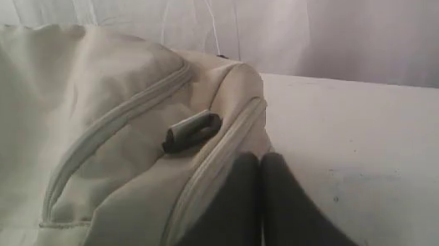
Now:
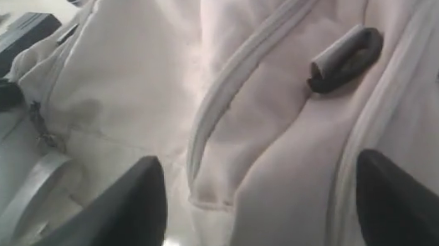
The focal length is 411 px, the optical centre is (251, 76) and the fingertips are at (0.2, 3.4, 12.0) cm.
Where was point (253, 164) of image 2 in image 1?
[111, 193]
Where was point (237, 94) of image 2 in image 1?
[102, 145]
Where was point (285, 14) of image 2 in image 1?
[153, 93]
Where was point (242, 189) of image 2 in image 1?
[101, 207]
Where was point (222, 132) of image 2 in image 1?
[86, 170]
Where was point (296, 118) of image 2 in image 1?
[149, 168]
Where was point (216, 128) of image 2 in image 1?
[81, 168]
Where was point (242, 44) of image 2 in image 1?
[114, 107]
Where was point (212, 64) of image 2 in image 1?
[84, 119]
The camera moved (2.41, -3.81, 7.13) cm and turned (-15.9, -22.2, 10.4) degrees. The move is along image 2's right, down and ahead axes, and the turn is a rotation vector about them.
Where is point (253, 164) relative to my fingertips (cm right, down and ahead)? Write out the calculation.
In image 1: (111, 193)
Lens distortion: small
With the camera's turn undone = (111, 193) rotated by (15.9, 22.2, -10.4) degrees = (289, 80)
Disparity in y = 80 - 164 = -84 px
Pixels from centre = 80 - 76 = 4 px
Depth = (focal length × move down - pixels from centre × move ahead) / disparity = (411 × (-3.81) - 4 × 7.13) / (-84) = (-1565.91 - 28.52) / (-84) = -1594.43 / (-84) = 19.0 cm
Right of the camera = (x - centre x) × depth / focal length = (253 - 251) × 19.0 / 411 = 0.1 cm
Down from the camera = (y - centre y) × depth / focal length = (164 - 76) × 19.0 / 411 = 4.1 cm
Offset = (right, down, depth) - fingertips = (0.1, 4.1, 19.0) - (0.2, 3.4, 12.0) = (-0.1, 0.7, 7.0) cm
Is that point where the fingertips would close? no
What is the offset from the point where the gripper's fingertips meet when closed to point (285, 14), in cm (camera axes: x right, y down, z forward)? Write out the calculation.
In image 1: (153, 93)
Lens distortion: small
With the camera's turn undone = (153, 93) rotated by (15.9, 22.2, -10.4) degrees = (308, -20)
Disparity in y = -20 - 14 = -34 px
Pixels from centre = -20 - 76 = -96 px
Depth = (focal length × move down - pixels from centre × move ahead) / disparity = (411 × (-3.81) - (-96) × 7.13) / (-34) = (-1565.91 - (-684.48)) / (-34) = -881.43 / (-34) = 25.9 cm
Right of the camera = (x - centre x) × depth / focal length = (285 - 251) × 25.9 / 411 = 2.1 cm
Down from the camera = (y - centre y) × depth / focal length = (14 - 76) × 25.9 / 411 = -3.9 cm
Offset = (right, down, depth) - fingertips = (2.1, -3.9, 25.9) - (0.2, 3.4, 12.0) = (1.9, -7.3, 13.9) cm
Is that point where the fingertips would close? no
